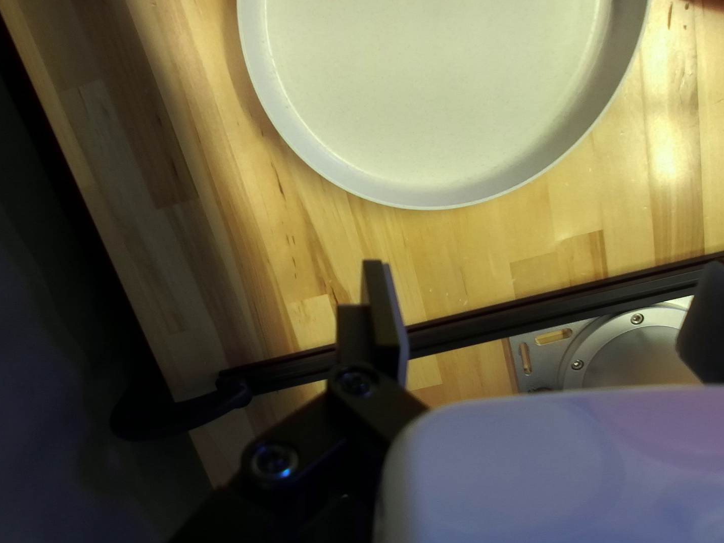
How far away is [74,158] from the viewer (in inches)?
14.70

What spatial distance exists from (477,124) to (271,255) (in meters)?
0.174

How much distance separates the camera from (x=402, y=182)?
38.7cm

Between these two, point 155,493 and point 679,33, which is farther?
point 155,493

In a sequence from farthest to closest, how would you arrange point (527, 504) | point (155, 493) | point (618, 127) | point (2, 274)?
point (155, 493) → point (2, 274) → point (618, 127) → point (527, 504)

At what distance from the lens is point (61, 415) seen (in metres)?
0.429

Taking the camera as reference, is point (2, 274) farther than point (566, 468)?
Yes

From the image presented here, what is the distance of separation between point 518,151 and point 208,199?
0.222 meters

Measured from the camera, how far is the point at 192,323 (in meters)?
0.422

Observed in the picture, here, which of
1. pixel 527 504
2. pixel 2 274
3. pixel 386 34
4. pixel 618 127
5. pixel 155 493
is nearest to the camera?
pixel 527 504

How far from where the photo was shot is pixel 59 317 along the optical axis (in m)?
0.472

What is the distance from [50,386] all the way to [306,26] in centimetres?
35.0

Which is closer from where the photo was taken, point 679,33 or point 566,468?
point 566,468

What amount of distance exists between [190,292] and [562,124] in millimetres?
294

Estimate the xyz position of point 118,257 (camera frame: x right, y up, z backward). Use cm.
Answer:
(-18.7, 1.1, -40.0)

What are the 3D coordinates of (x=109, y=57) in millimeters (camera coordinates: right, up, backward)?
(-170, 144, -353)

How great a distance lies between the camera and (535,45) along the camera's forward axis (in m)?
0.362

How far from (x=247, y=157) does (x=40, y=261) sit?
238 mm

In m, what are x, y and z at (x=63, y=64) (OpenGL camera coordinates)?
(-0.202, 0.140, -0.353)

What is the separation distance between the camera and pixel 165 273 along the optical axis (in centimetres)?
40.7

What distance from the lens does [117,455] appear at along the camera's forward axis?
1.527ft

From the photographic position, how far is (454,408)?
0.079 m

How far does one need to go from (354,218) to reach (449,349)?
13.1cm
